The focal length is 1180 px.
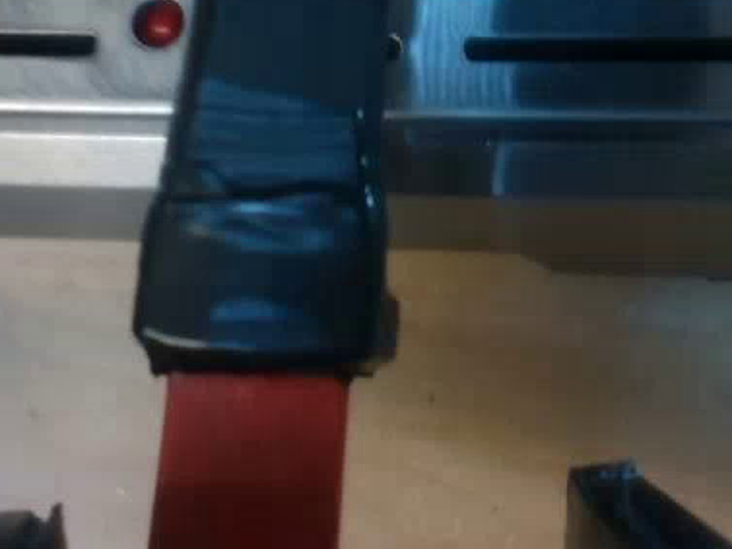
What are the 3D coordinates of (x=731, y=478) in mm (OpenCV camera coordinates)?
(82, 46, 275)

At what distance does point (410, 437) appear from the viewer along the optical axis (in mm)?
279

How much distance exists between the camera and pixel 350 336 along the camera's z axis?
0.392 feet

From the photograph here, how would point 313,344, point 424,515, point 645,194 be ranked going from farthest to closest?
point 424,515, point 645,194, point 313,344

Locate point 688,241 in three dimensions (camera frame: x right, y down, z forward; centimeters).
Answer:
(6.6, -0.7, 25.1)

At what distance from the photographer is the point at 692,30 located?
233mm

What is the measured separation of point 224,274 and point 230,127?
0.053 ft

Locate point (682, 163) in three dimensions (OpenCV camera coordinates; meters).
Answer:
(0.060, -0.021, 0.231)

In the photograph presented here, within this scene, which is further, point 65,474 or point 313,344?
point 65,474

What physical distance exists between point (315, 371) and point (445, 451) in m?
0.162

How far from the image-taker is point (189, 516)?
0.394 ft

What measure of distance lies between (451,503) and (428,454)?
0.040 feet

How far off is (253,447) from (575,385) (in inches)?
6.70

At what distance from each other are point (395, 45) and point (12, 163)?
0.264 feet

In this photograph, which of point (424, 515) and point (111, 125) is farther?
point (424, 515)

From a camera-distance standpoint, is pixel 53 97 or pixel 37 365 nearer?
pixel 53 97

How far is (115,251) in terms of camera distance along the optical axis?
0.289 meters

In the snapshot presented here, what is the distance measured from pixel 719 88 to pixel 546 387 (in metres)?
0.082

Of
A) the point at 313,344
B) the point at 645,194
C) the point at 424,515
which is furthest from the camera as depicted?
the point at 424,515

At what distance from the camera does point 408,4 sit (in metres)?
0.236

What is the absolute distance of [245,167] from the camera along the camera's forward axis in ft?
0.406

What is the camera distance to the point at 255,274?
0.397 ft

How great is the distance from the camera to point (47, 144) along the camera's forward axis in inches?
9.30
